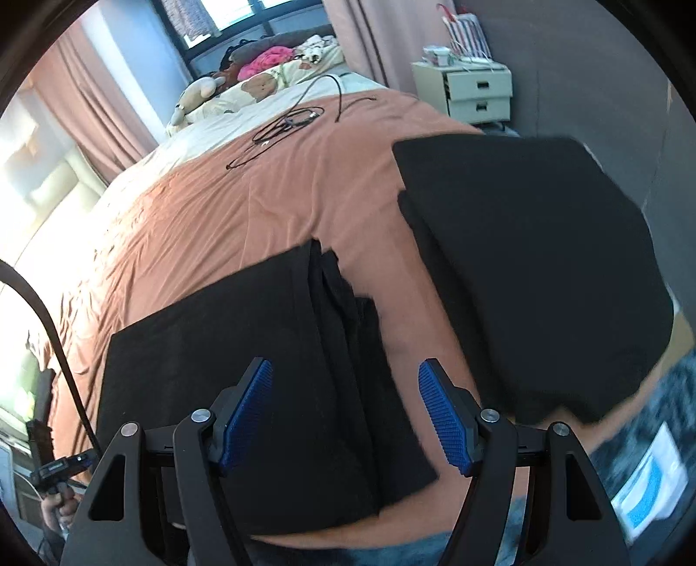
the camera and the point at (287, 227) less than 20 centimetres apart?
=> No
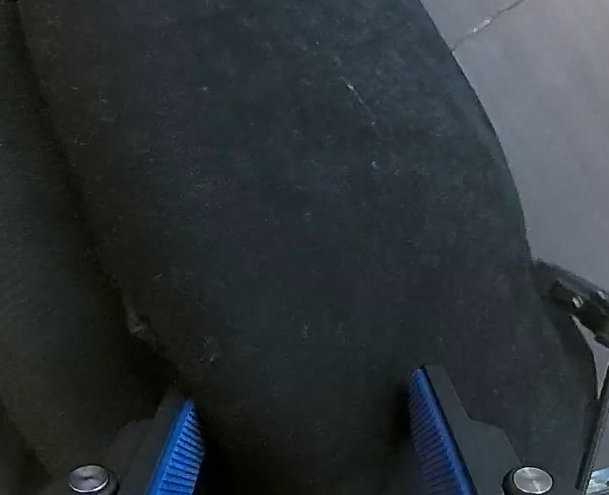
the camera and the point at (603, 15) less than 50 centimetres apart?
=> No
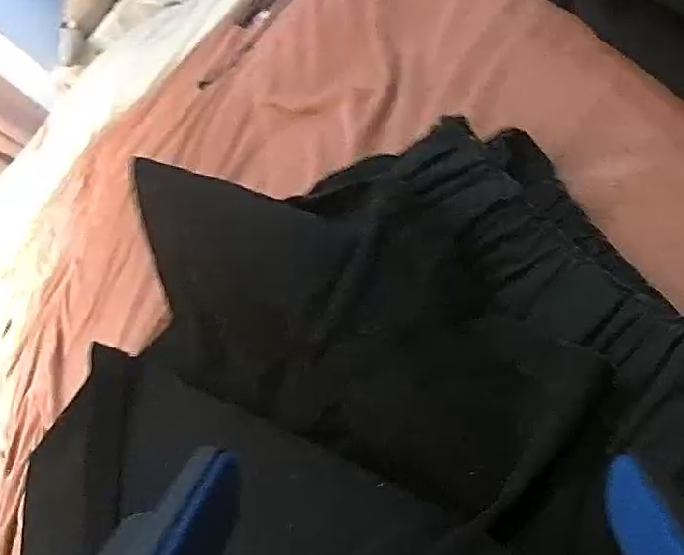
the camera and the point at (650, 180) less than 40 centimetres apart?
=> Yes
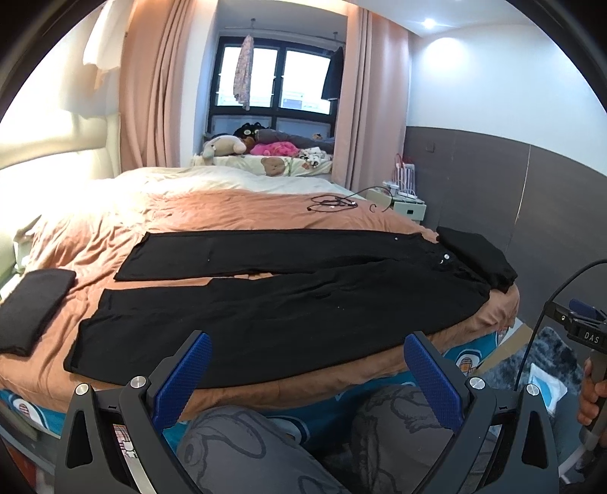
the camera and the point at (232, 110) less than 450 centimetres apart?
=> Yes
